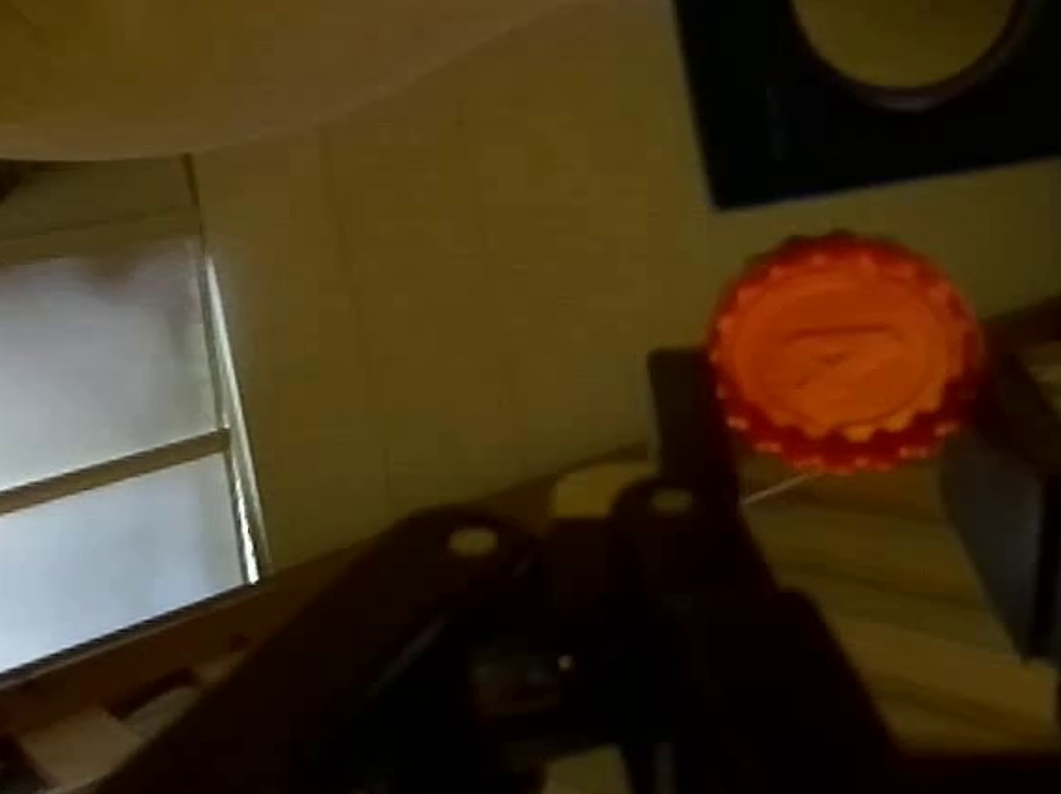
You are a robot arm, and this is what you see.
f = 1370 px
From where this photo was taken, how far away is the orange-red disc at pixel (849, 340)? Reply in plain English. Answer: It's about 15.0 cm away.
Estimate the orange-red disc at pixel (849, 340)'s real width, not how big it looks in the image. Reply in plain English. Answer: Just about 3.2 cm.
